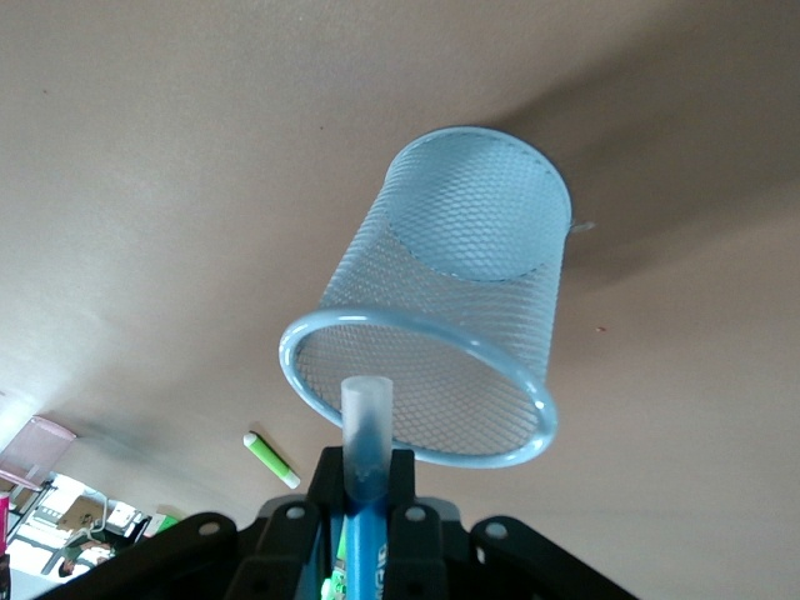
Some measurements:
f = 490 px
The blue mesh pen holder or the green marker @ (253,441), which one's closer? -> the blue mesh pen holder
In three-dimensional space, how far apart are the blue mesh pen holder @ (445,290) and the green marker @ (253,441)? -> 47.4 cm
